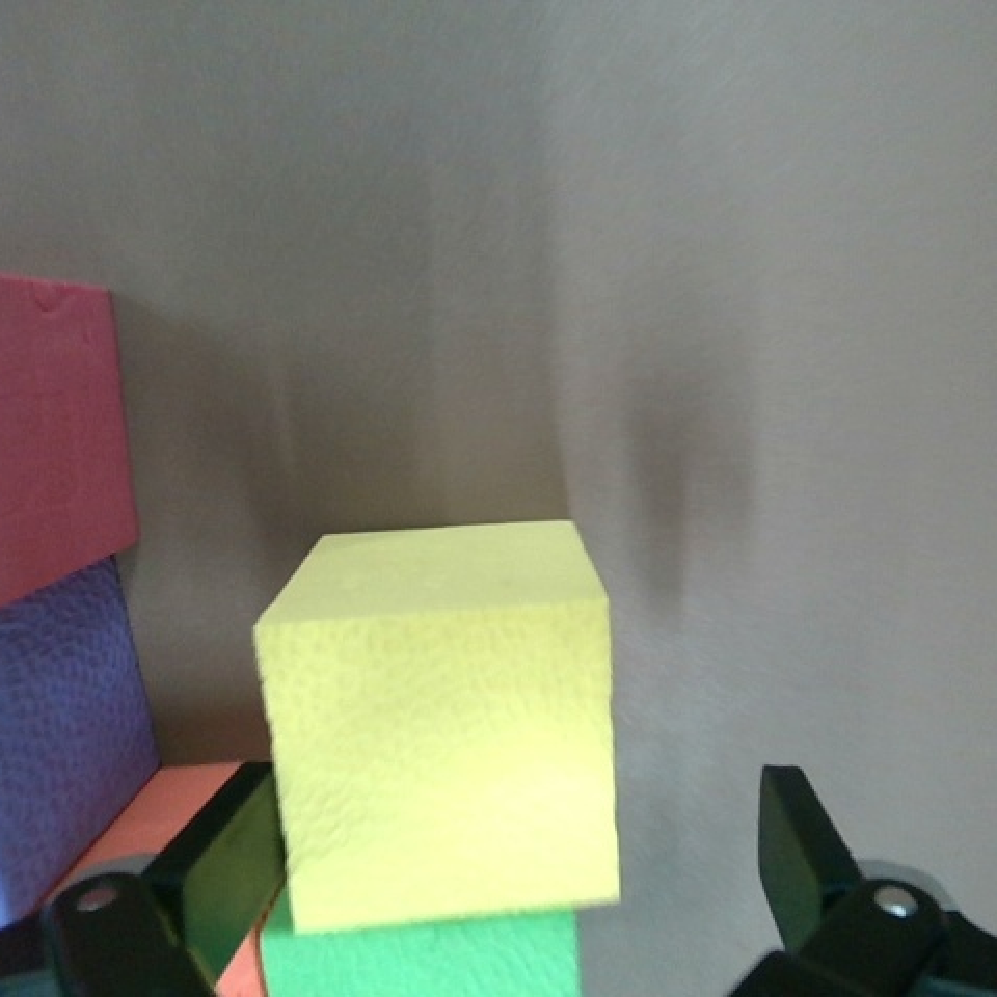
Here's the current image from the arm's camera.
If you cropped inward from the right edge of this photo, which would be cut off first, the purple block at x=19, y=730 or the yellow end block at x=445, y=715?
the yellow end block
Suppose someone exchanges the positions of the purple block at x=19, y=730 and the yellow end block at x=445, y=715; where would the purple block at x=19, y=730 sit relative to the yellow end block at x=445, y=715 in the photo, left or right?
right
